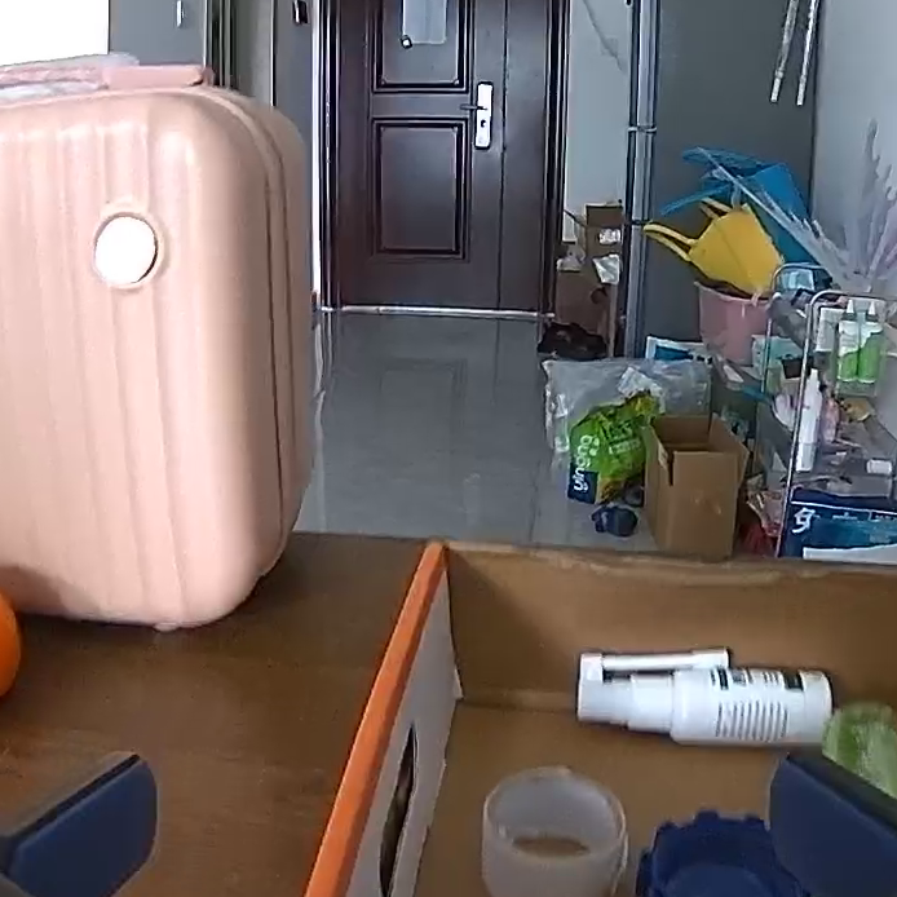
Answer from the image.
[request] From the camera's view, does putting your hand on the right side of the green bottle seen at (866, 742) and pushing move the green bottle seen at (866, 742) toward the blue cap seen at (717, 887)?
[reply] Yes
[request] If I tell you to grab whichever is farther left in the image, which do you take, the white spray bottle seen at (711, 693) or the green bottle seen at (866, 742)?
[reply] The white spray bottle
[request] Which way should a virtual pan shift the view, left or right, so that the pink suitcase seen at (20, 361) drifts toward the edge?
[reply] Right
